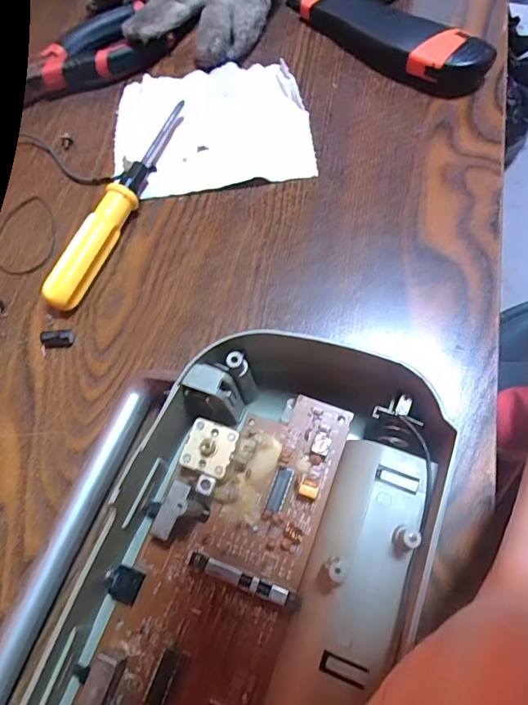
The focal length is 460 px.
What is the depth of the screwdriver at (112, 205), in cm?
28.2
